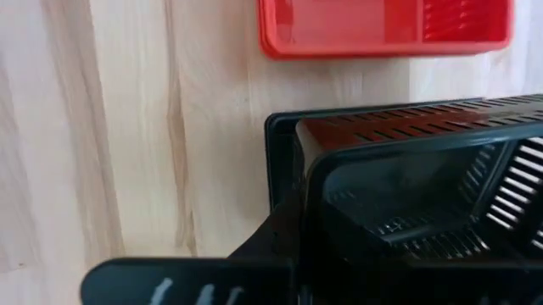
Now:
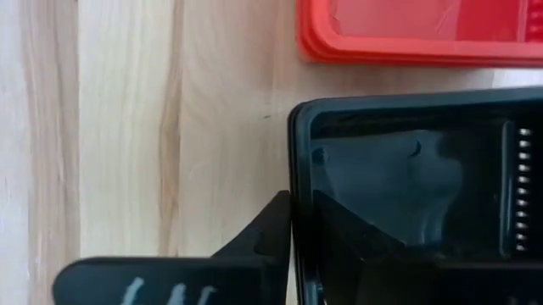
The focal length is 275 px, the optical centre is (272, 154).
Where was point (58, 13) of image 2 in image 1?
[79, 34]
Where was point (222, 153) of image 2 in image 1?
[215, 129]
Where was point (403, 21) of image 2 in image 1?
[337, 20]
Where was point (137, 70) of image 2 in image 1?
[144, 73]
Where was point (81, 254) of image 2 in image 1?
[118, 215]
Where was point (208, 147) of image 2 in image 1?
[204, 126]
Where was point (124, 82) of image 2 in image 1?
[136, 83]
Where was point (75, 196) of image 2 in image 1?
[108, 172]
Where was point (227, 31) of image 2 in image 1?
[209, 37]
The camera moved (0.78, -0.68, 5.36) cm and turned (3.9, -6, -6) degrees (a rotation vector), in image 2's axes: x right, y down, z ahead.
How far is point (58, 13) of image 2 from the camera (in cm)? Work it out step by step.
Match in image 1: (79, 34)
Lens distortion: small
With the camera's turn undone = (79, 34) rotated by (-3.9, 6, 6) degrees = (135, 46)
Parallax in x = 135 - 58 = 77 px
Pixels from centre = 135 - 272 = -137 px
Depth = (focal length * move right - pixels from centre * move ahead) / parallax = (275 * 0.78 - (-137) * 5.36) / 77 = (214.5 - (-734.32)) / 77 = 948.82 / 77 = 12.3 cm
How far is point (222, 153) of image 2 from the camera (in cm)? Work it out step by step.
Match in image 1: (215, 129)
Lens distortion: small
With the camera's turn undone = (215, 129) rotated by (-3.9, 6, 6) degrees = (247, 144)
Parallax in x = 247 - 222 = 25 px
Pixels from centre = 247 - 272 = -25 px
Depth = (focal length * move right - pixels from centre * move ahead) / parallax = (275 * 0.78 - (-25) * 5.36) / 25 = (214.5 - (-134)) / 25 = 348.5 / 25 = 13.9 cm
